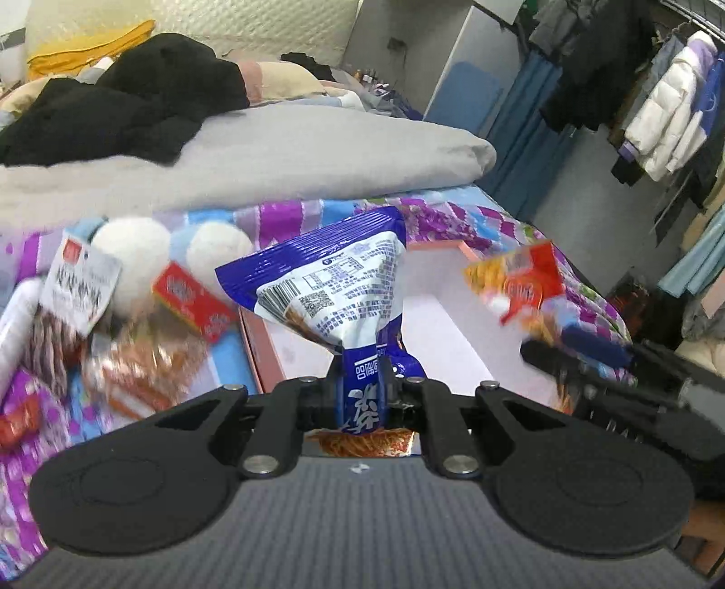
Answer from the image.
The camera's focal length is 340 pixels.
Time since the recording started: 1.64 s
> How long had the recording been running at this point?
It had been running for 1.64 seconds.
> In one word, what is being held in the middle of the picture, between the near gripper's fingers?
Bag
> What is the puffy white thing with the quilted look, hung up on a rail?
A puffer jacket
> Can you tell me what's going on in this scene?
A black gripper is working over a bed in a lived-in bedroom, with a second similar gripper reaching in from the right. The bed has a colourful purple patterned cover with assorted items and an open box on it, and rumpled bedding lies behind.
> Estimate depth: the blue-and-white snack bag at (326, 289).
0.138 m.
